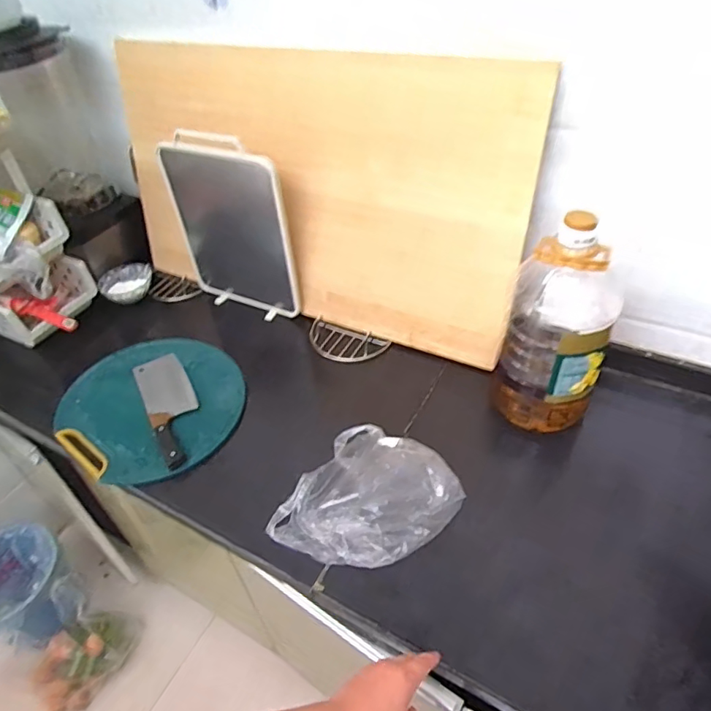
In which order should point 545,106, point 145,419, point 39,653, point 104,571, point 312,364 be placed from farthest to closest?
point 104,571 > point 39,653 > point 312,364 > point 145,419 > point 545,106

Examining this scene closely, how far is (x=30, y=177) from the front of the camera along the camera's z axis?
123.2cm

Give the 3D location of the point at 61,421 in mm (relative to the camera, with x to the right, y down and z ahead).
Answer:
(-542, 122, 959)

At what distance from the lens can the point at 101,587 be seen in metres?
1.395

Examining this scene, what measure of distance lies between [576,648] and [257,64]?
3.294ft

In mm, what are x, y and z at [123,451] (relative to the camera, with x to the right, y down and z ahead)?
(-400, 166, 900)

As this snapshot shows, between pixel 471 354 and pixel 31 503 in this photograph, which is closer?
pixel 471 354

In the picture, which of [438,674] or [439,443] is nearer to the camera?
[438,674]

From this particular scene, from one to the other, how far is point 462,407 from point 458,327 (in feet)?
0.471

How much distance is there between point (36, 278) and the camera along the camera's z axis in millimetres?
998

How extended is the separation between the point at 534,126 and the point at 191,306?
87.2cm

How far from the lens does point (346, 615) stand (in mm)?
704

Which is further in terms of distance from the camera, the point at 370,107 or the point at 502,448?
the point at 502,448

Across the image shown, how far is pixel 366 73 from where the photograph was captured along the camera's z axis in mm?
802

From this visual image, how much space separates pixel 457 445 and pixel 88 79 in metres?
1.116

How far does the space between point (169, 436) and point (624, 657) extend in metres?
0.723

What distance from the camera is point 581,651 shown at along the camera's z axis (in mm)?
629

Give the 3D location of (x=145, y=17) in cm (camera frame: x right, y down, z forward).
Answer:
(-40.4, -64.8, 98.6)

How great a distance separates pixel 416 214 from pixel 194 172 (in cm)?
55.1

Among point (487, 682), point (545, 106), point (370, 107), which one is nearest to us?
point (487, 682)

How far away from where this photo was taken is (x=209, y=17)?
95.2 centimetres

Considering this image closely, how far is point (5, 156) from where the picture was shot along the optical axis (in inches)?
40.54

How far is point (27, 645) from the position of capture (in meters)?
1.227
